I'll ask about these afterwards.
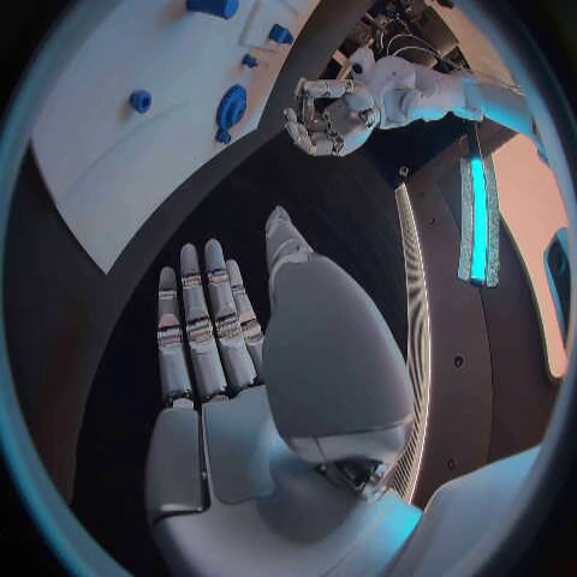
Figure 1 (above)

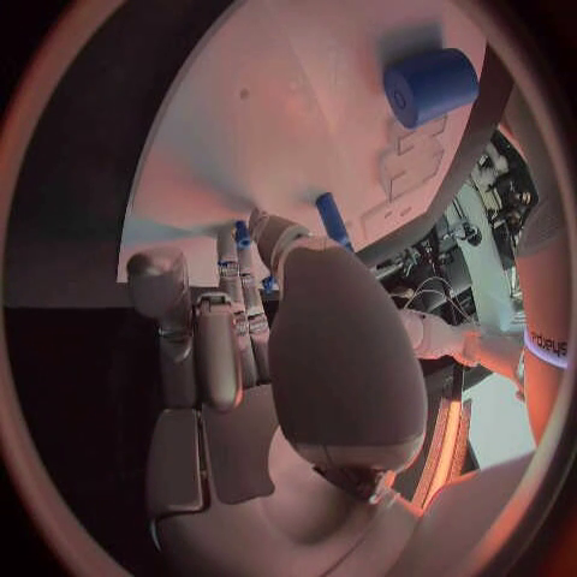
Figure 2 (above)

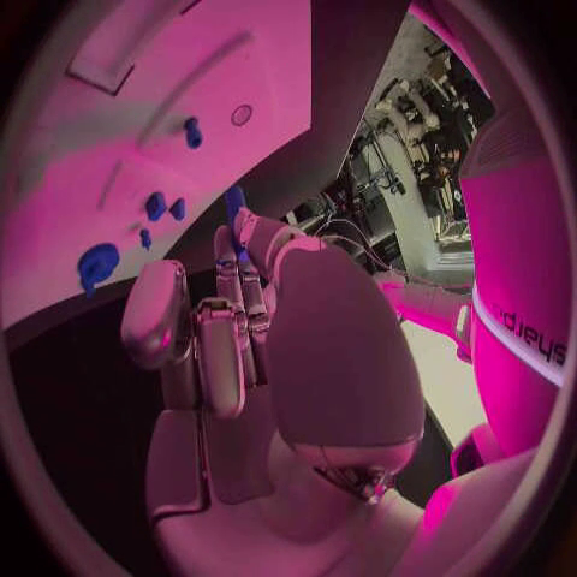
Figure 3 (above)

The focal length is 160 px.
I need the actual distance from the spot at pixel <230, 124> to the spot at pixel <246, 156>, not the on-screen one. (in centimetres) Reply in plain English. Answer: The direct distance between the spot at pixel <230, 124> and the spot at pixel <246, 156> works out to 6.8 centimetres.
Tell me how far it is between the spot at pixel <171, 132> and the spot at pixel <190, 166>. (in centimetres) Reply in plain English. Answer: As the crow flies, the spot at pixel <171, 132> to the spot at pixel <190, 166> is 5.0 centimetres.
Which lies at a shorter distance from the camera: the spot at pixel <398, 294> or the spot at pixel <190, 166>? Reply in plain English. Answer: Between the spot at pixel <398, 294> and the spot at pixel <190, 166>, the one that comes first in depth is the spot at pixel <190, 166>.
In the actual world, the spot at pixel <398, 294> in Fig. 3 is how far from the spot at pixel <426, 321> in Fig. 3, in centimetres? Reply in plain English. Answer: A string stretched from the spot at pixel <398, 294> in Fig. 3 to the spot at pixel <426, 321> in Fig. 3 would measure 9.9 centimetres.
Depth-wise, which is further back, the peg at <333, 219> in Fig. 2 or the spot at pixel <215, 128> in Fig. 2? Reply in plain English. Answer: In terms of distance to the camera, between the peg at <333, 219> in Fig. 2 and the spot at pixel <215, 128> in Fig. 2 the larger belongs to the peg at <333, 219> in Fig. 2.
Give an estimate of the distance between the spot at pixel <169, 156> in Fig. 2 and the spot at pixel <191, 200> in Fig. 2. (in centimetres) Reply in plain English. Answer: The spot at pixel <169, 156> in Fig. 2 and the spot at pixel <191, 200> in Fig. 2 sit about 3.1 centimetres from each other.
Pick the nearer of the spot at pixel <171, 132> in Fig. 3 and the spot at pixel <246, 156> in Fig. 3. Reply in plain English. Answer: Of the spot at pixel <171, 132> in Fig. 3 and the spot at pixel <246, 156> in Fig. 3, the one in front from the camera's view is the spot at pixel <171, 132> in Fig. 3.
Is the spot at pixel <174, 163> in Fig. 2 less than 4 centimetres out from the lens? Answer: no
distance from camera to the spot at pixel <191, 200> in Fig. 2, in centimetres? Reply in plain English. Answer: The distance from the camera to the spot at pixel <191, 200> in Fig. 2 comes out to 9.2 centimetres.
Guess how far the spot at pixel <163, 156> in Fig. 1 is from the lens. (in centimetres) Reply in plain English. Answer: Measured from the camera, the spot at pixel <163, 156> in Fig. 1 is 12.9 centimetres away.
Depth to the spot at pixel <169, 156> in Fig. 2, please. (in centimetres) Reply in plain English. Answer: The estimated depth of the spot at pixel <169, 156> in Fig. 2 from the camera is 6.1 centimetres.
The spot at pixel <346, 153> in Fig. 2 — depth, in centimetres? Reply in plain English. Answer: Looking through the camera, the spot at pixel <346, 153> in Fig. 2 is about 10.3 centimetres away.
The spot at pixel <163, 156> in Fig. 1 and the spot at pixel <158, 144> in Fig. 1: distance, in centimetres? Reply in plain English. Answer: Straight-line distance, the spot at pixel <163, 156> in Fig. 1 to the spot at pixel <158, 144> in Fig. 1: 1.9 centimetres.
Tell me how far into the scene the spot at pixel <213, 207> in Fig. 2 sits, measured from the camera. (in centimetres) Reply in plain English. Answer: Relative to the camera, the spot at pixel <213, 207> in Fig. 2 sits at a depth of 10.6 centimetres.
